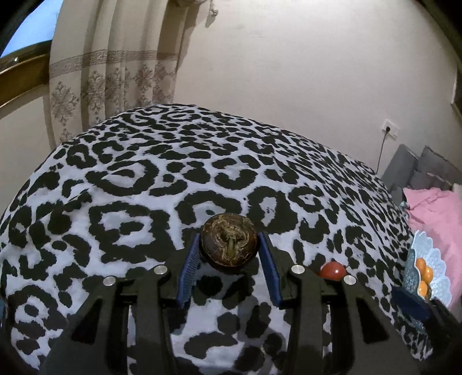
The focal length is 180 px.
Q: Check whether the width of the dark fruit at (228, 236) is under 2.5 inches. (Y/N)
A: Y
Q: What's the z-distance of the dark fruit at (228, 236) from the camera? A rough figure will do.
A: 4 inches
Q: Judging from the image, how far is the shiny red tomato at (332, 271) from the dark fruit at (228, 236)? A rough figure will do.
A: 5 inches
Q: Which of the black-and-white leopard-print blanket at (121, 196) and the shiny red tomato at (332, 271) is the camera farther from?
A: the black-and-white leopard-print blanket
